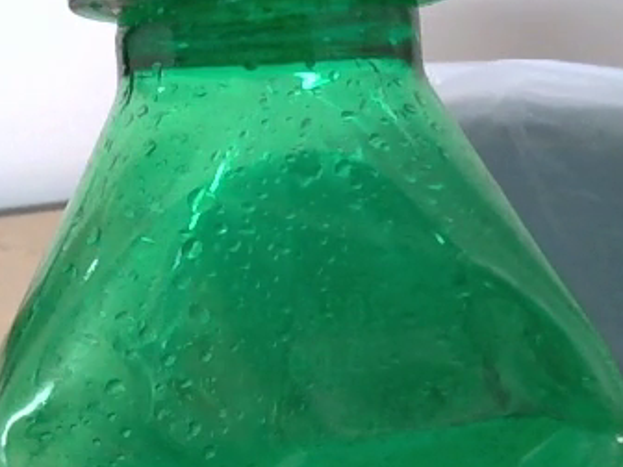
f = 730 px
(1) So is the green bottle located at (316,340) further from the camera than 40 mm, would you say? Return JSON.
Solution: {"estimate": true}
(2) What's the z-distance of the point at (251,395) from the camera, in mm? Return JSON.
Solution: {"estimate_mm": 60}
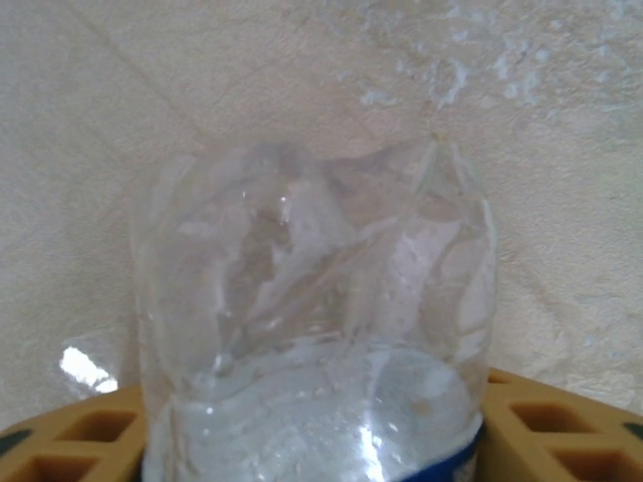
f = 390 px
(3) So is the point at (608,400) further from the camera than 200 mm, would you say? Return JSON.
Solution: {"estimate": false}
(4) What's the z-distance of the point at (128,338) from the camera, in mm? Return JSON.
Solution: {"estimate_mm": 91}
